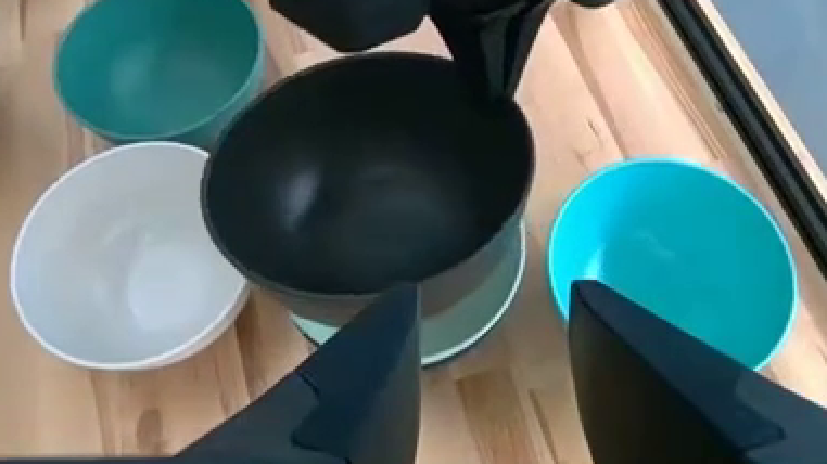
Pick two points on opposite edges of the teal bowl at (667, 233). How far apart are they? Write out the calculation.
Real size ≈ 14.8 cm
Edge pixels: (556, 222), (795, 285)
Apparent size = sqrt((795 - 556)^2 + (285 - 222)^2) = 247 px
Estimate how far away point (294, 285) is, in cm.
31.7
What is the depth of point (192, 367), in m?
0.48
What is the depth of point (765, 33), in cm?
173.2
